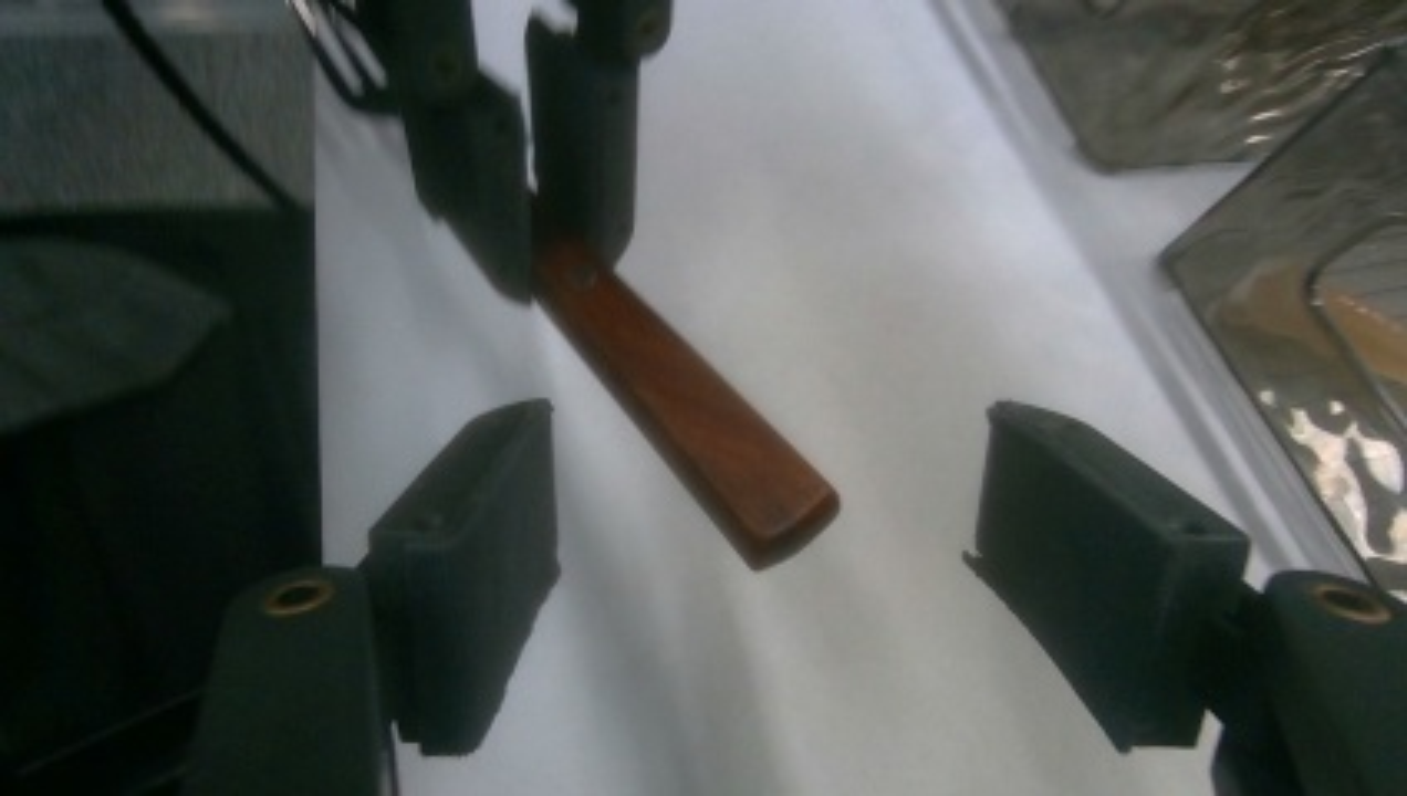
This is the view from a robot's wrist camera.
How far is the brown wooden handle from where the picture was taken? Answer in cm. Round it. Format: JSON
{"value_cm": 10}
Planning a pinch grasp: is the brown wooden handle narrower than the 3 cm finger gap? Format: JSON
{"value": true}
